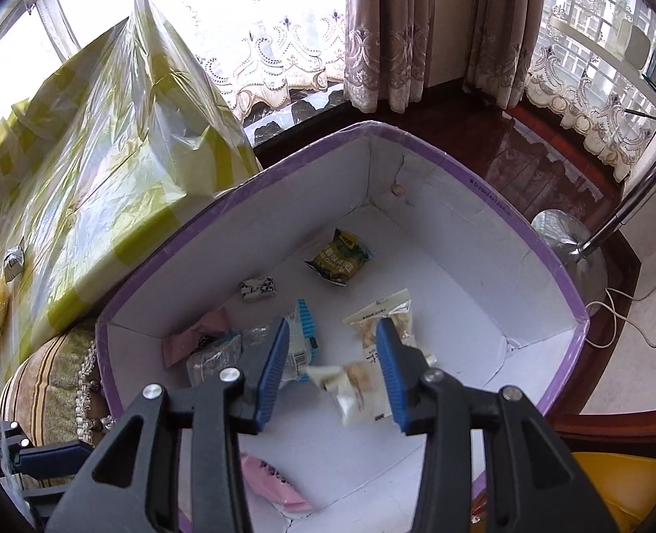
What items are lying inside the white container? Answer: Several small wrapped packets, including pink, dark green and yellow, cream and clear ones.
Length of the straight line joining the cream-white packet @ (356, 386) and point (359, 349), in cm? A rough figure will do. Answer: 4
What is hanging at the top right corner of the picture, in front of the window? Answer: It is a sheer white curtain with an embroidered pattern.
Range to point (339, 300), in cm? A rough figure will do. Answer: 26
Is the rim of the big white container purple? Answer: Yes, its rim has a purple edge.
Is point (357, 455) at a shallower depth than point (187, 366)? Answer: Yes
